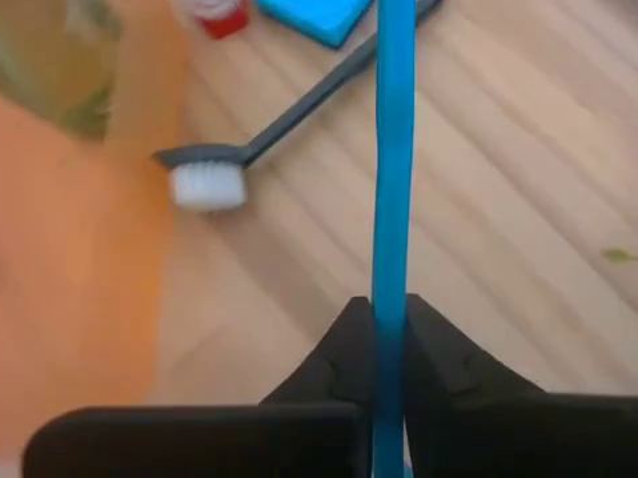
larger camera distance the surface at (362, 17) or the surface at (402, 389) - the surface at (362, 17)
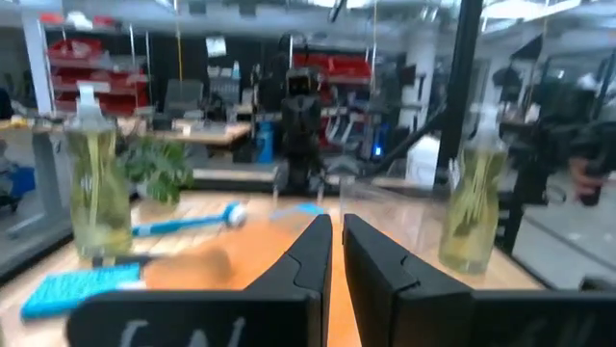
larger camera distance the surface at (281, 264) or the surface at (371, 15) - the surface at (371, 15)
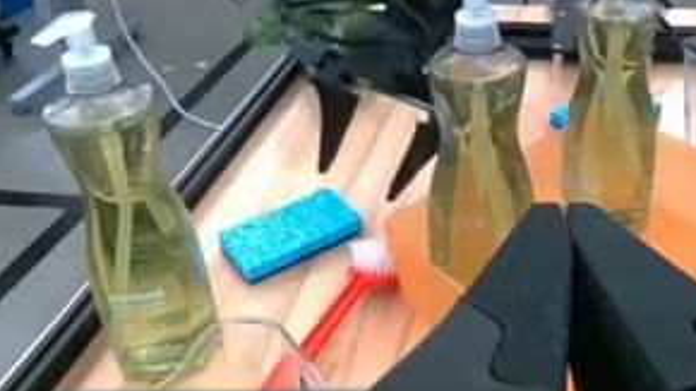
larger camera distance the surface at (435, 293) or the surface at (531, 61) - the surface at (531, 61)
